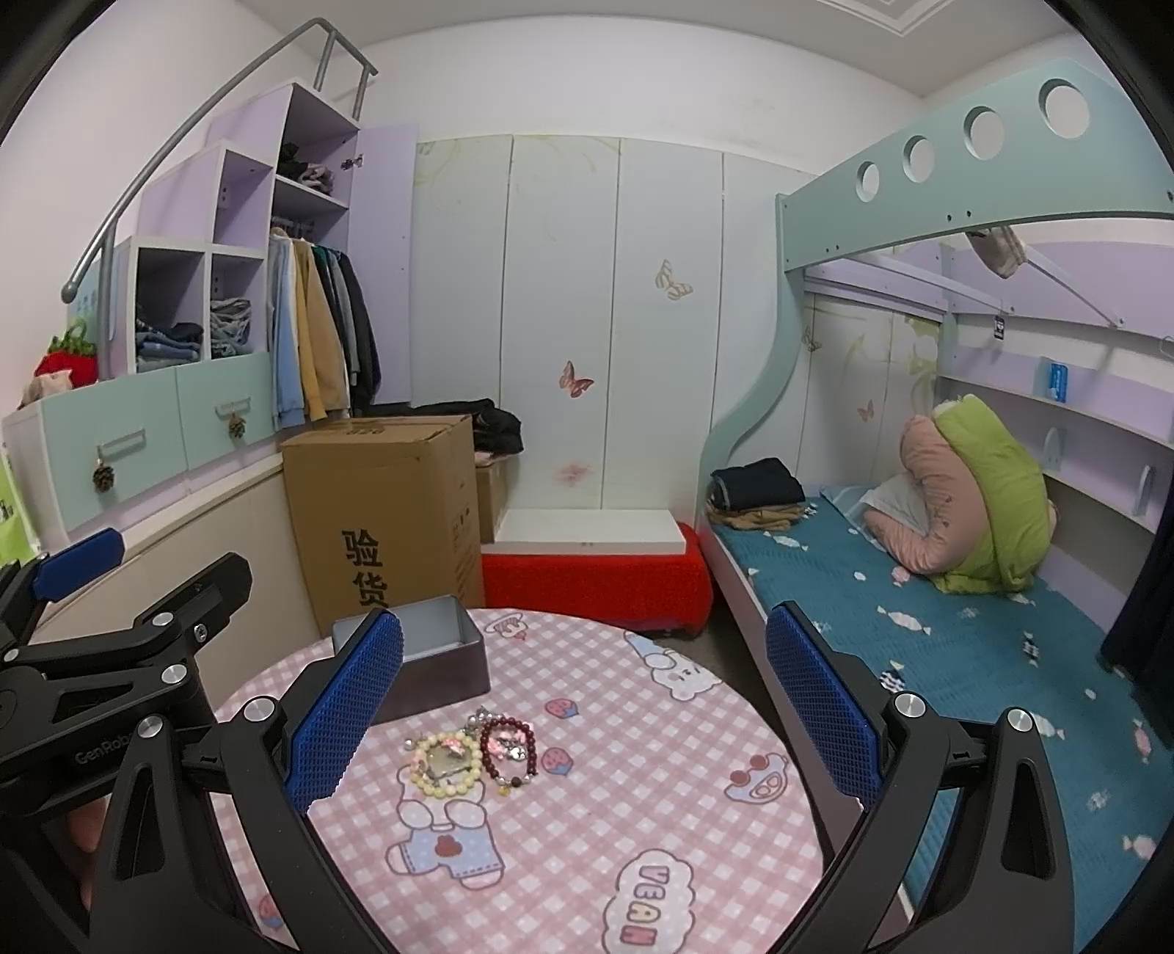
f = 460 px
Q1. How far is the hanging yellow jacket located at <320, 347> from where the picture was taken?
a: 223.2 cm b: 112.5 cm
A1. b

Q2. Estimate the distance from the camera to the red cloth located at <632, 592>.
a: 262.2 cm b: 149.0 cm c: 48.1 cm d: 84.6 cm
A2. b

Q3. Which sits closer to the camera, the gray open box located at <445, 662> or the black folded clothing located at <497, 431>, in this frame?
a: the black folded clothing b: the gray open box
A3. b

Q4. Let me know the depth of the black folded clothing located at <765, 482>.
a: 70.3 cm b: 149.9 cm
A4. b

